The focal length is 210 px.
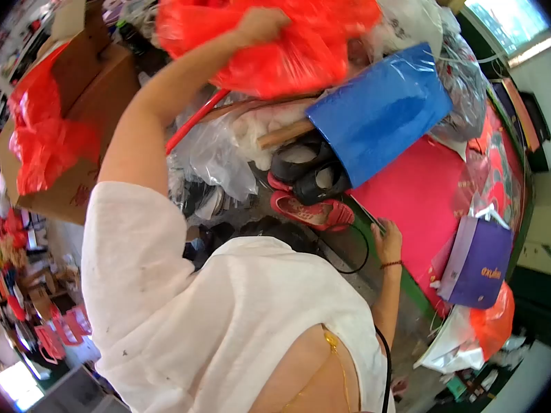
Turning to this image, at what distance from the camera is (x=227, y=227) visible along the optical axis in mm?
1087

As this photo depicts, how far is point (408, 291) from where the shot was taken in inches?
23.91

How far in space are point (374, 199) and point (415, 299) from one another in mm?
430

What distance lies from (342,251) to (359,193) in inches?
7.56

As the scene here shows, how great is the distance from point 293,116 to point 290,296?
0.413 meters

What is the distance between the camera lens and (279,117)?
0.466 m

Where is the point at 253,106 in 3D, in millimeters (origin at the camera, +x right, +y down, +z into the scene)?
(-53, -244, 478)

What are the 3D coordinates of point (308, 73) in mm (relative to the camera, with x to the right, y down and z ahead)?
(62, -251, 341)

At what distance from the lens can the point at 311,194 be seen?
518 millimetres

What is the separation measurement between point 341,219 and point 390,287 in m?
0.224

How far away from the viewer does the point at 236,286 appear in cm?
16.3

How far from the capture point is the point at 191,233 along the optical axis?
1.074 metres

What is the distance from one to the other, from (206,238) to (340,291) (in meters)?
0.847

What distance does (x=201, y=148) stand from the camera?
0.500 m

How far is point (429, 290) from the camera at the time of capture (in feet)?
2.094

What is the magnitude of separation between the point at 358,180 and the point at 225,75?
395mm

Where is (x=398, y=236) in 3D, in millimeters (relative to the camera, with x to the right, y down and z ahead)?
(282, 70, 426)

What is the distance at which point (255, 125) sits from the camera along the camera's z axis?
1.493ft
